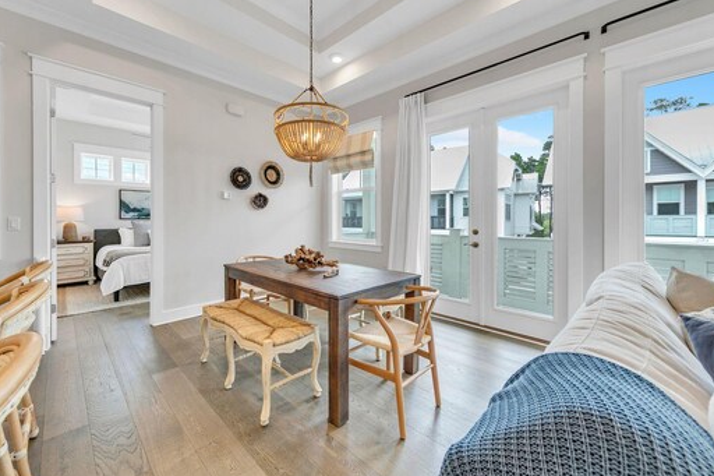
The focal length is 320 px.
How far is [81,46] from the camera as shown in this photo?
2.55m

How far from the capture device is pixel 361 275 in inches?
90.2

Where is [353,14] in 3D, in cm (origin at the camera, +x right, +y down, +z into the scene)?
(-6, -221, 312)

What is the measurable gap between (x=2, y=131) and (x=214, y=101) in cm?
184

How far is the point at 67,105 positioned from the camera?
181 inches

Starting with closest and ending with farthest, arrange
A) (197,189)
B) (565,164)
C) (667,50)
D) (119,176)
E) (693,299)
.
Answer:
(693,299) → (667,50) → (565,164) → (197,189) → (119,176)

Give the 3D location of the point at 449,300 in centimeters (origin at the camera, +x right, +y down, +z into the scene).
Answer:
(96, 66, 353)

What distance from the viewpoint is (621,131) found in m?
2.48

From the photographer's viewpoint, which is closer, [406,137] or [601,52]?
[601,52]

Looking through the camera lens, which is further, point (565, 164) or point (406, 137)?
point (406, 137)

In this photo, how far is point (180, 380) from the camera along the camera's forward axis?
210 cm

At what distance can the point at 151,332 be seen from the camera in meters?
2.91

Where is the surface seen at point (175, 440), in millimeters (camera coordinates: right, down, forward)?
(-928, 1018, 1564)

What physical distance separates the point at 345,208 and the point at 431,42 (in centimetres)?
228

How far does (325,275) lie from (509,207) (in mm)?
1931

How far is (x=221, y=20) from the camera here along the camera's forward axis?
2.93 m

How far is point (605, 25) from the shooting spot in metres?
2.47

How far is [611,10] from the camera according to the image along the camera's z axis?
2.46m

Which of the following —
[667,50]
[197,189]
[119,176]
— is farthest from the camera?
[119,176]

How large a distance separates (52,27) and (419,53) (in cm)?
321

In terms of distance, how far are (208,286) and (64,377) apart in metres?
1.59

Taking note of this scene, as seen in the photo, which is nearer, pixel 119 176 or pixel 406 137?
pixel 406 137

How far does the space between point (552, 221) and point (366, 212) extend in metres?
2.13
